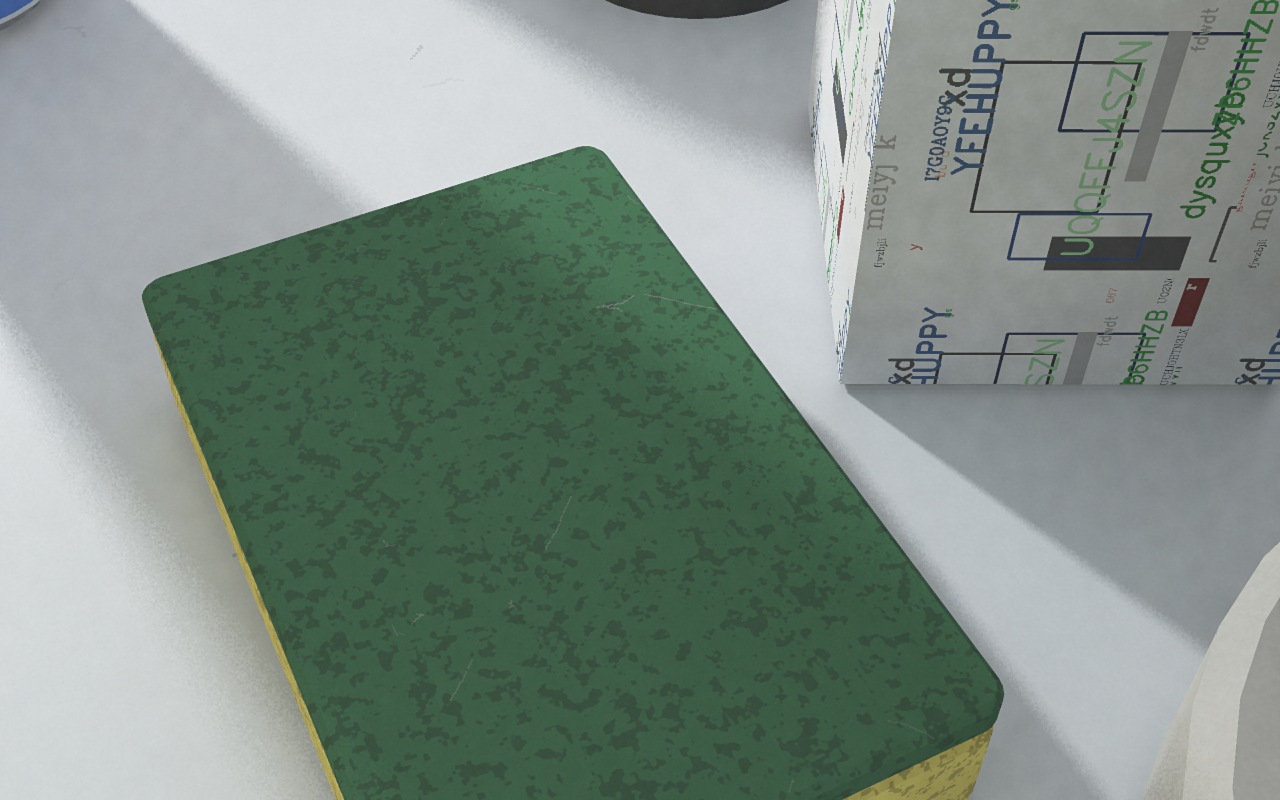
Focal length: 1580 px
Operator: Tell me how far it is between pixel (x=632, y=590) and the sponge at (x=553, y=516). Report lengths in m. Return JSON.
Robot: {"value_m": 0.015}
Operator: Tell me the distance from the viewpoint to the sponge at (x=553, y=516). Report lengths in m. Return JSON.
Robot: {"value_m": 0.199}
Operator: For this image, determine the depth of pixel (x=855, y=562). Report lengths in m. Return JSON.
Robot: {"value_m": 0.195}
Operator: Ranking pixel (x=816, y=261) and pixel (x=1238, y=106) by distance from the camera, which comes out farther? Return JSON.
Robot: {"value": "pixel (x=816, y=261)"}
